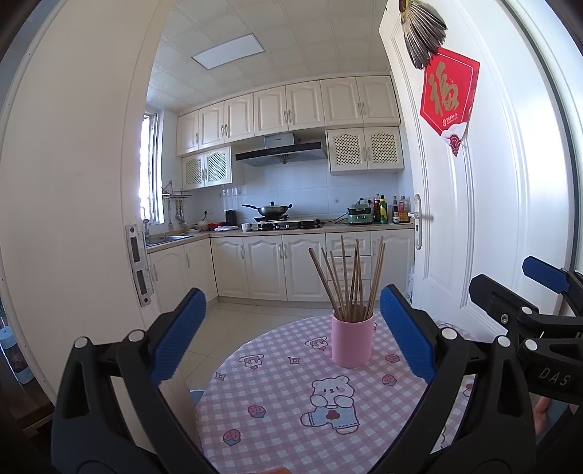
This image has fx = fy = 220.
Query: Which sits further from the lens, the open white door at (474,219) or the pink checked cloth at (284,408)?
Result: the open white door
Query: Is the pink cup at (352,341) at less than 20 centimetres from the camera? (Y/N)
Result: N
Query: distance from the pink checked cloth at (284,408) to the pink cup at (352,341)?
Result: 16.6 centimetres
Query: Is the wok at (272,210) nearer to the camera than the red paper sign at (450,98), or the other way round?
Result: the red paper sign
